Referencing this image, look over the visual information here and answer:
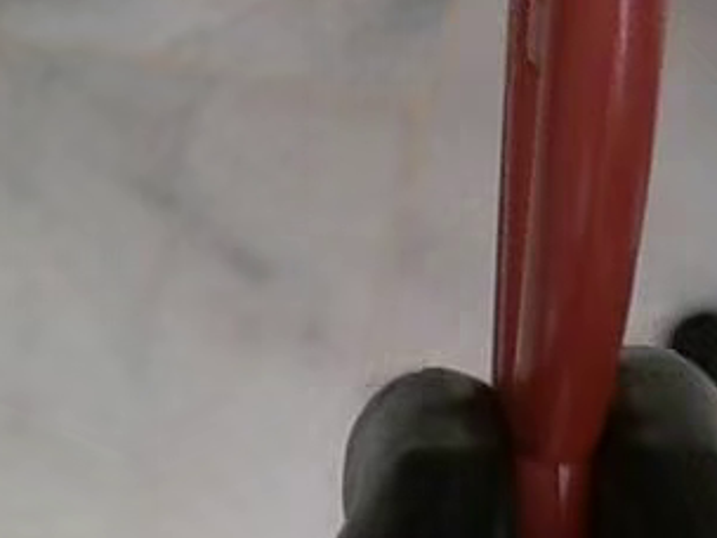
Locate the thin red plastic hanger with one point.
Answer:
[583,138]

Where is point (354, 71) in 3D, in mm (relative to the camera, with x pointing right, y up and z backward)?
(0, 128, -647)

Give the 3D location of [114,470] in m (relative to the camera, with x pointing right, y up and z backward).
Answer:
(-0.173, -0.146, -0.702)

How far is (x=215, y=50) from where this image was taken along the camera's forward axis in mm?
670

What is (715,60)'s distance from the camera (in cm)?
58.6

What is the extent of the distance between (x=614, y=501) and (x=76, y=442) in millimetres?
685

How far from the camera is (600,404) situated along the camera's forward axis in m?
0.072

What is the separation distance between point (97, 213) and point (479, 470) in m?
0.657

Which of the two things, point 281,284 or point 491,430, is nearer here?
point 491,430

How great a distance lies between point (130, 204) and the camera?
2.260ft

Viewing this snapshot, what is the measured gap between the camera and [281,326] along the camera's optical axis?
667mm

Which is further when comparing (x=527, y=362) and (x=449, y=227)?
(x=449, y=227)

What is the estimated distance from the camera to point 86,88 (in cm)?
69.9

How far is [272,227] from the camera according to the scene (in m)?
0.664

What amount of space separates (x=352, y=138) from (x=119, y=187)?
16.8 cm

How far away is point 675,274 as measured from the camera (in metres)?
0.595
